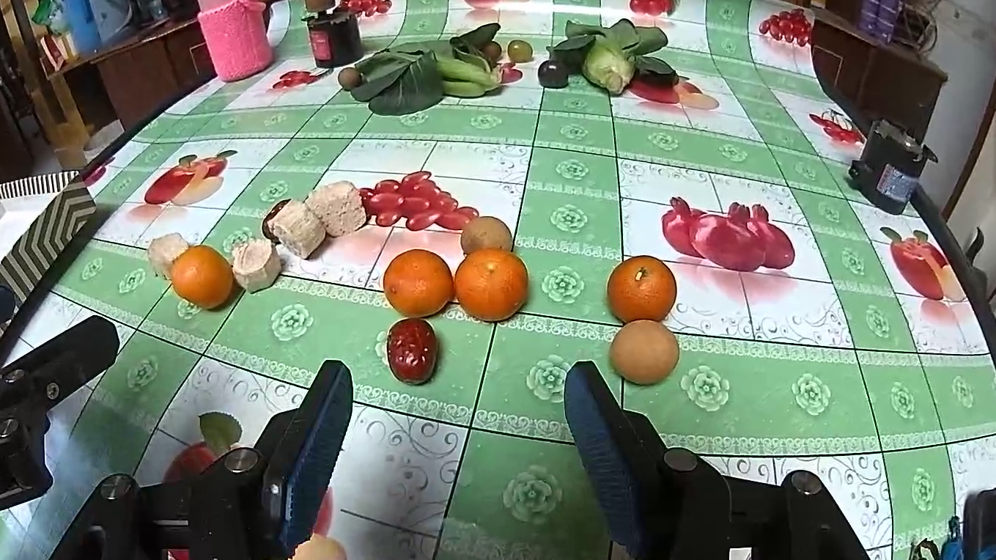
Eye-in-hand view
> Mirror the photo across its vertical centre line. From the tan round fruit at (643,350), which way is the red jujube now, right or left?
right
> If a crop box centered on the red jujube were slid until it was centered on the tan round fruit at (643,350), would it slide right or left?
right
